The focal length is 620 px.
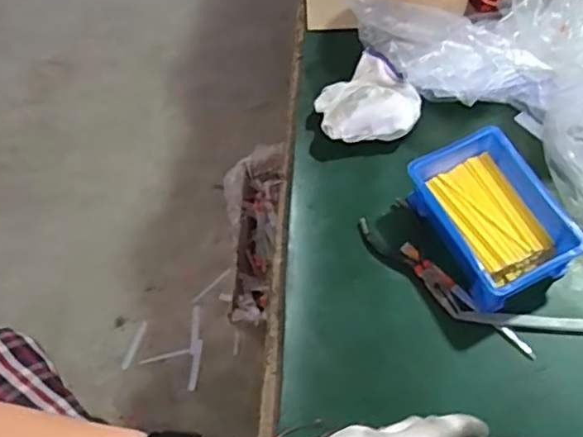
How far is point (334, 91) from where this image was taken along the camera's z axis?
2.130 feet

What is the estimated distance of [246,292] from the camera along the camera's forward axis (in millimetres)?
1229

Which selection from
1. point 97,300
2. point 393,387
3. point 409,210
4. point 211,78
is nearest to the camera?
point 393,387

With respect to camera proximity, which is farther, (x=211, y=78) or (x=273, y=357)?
(x=211, y=78)

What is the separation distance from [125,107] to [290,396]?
4.900 feet

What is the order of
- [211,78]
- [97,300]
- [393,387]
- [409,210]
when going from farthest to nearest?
[211,78], [97,300], [409,210], [393,387]

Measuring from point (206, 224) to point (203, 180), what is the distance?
13.2 centimetres

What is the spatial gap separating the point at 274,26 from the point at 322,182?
1225 millimetres

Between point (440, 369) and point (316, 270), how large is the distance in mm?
144

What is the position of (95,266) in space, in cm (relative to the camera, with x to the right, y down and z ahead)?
(-48.2, 11.9, 157.9)

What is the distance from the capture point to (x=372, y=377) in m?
0.535

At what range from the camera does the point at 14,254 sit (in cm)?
165.1

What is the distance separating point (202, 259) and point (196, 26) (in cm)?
79.7

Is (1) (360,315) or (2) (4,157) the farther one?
(2) (4,157)

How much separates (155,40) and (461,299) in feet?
5.356

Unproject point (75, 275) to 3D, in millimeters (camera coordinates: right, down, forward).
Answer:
(-527, 141, 1572)

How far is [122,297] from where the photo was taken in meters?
1.508

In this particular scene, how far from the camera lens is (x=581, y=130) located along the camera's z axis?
59.0 cm

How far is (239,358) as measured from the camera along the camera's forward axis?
54.07 inches

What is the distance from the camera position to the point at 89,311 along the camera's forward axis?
59.24 inches

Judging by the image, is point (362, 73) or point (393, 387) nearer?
point (393, 387)

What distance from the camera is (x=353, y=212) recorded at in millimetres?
612

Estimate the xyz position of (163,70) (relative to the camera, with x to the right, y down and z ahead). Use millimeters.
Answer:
(-377, -438, 1897)
